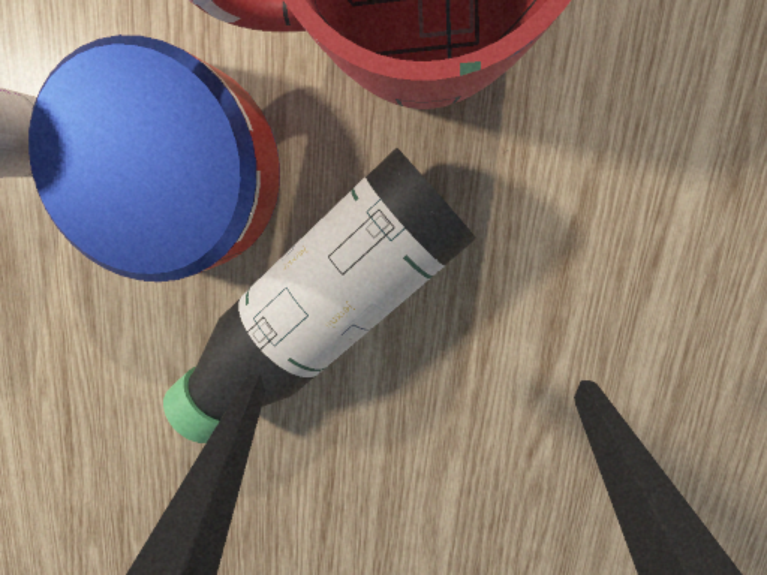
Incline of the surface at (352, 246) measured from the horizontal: 18 deg
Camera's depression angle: 76 deg
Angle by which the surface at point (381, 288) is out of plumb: 60 deg
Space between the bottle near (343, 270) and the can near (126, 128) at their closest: 14 mm
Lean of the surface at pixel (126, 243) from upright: 90 deg
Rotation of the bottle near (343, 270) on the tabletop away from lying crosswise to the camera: 43 deg
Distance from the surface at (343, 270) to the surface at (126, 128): 89 mm
